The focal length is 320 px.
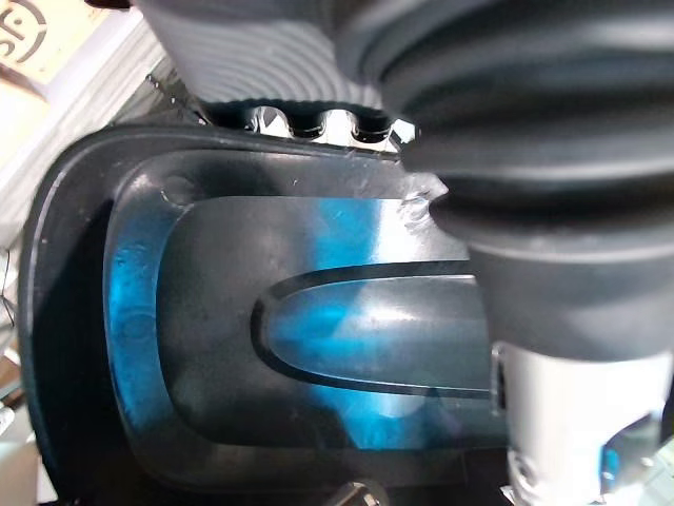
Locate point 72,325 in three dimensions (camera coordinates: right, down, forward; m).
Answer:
(-0.099, 0.022, 0.114)

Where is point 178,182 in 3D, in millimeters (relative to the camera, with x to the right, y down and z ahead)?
(-70, -34, 131)

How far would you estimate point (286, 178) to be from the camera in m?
0.133

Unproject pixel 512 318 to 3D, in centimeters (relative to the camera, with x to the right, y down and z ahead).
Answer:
(3.4, 1.1, 6.6)

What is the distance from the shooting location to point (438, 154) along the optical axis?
0.059 m

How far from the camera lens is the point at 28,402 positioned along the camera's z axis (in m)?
0.101

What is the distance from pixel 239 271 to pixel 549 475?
13.6 cm

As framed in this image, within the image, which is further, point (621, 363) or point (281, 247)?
point (281, 247)

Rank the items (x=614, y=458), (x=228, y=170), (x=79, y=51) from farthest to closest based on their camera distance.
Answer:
(x=79, y=51), (x=228, y=170), (x=614, y=458)

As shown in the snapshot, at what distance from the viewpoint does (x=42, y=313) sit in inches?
3.95

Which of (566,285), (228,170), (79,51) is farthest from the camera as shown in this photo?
(79,51)

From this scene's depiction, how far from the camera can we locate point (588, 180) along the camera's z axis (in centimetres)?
4.7

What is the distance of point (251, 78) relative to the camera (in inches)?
2.63

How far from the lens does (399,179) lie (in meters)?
0.133

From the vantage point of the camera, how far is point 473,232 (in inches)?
2.40

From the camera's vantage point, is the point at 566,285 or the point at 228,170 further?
the point at 228,170

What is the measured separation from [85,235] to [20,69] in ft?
1.745

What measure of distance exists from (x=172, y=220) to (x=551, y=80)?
144mm

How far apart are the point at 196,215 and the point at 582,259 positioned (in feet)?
0.466

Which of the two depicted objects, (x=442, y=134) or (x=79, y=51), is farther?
(x=79, y=51)

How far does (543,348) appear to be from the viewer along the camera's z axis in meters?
0.065

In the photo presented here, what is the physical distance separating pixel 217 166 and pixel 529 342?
0.120 meters
